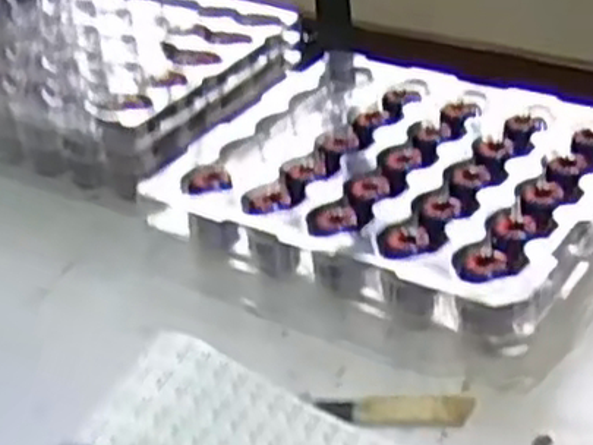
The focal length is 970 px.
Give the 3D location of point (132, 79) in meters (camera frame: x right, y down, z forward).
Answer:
(-0.136, -0.120, 0.829)

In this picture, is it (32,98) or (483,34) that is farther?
(483,34)

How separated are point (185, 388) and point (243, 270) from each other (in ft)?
0.492

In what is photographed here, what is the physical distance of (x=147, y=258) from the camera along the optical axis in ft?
2.410

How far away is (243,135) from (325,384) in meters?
0.244

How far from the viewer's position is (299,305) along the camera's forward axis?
0.654 metres

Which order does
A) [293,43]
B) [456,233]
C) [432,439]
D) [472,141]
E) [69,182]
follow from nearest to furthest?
[432,439], [456,233], [472,141], [69,182], [293,43]

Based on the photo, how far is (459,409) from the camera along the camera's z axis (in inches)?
22.10

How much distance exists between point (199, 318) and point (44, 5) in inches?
18.60

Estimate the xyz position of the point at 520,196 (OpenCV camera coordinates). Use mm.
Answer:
(152, -17, 648)

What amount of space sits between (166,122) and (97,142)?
0.056m

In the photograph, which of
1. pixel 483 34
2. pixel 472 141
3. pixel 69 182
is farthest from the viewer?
pixel 483 34

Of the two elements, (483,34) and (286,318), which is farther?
(483,34)

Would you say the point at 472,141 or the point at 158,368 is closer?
the point at 158,368

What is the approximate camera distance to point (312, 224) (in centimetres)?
64.3

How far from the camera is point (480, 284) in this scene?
55.5cm

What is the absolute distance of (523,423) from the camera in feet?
1.788

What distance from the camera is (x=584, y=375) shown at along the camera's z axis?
0.572 metres

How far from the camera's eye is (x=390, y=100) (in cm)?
78.5

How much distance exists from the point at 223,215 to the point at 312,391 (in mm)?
145

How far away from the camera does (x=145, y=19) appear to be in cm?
94.1

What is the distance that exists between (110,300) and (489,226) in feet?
0.894

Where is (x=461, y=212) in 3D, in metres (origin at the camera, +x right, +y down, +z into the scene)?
(0.109, -0.006, 0.630)
